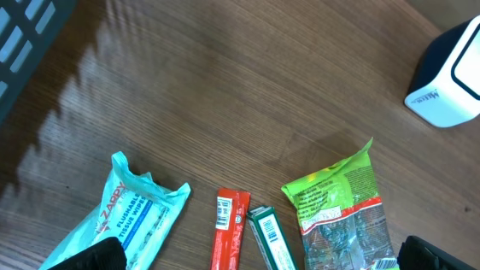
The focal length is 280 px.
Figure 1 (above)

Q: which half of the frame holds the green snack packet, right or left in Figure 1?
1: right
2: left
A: 1
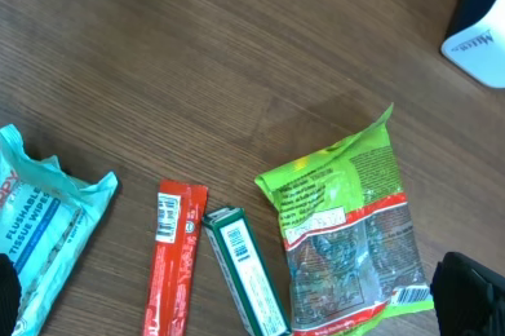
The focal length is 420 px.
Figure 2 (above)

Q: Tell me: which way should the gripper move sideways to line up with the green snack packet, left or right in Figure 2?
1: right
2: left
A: 1
